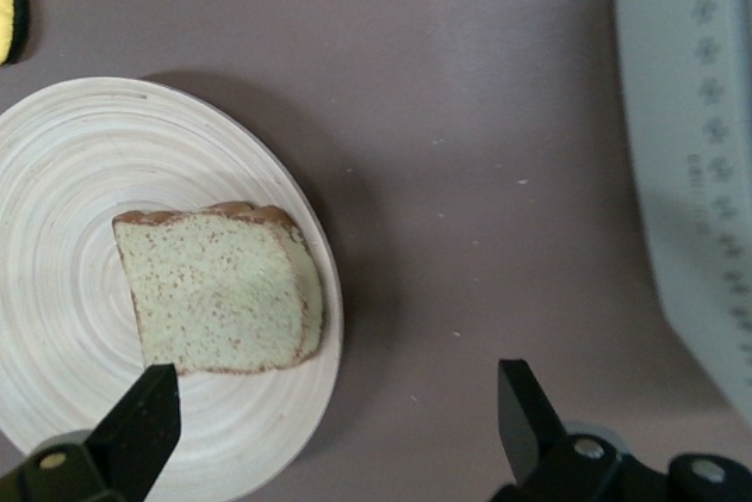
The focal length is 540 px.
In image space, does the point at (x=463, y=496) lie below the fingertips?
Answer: yes
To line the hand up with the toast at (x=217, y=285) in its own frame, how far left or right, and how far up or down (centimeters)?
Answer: left: 8.9, then down: 3.4
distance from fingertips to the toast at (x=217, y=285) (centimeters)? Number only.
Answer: 20.9
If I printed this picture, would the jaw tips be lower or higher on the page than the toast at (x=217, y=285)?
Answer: lower
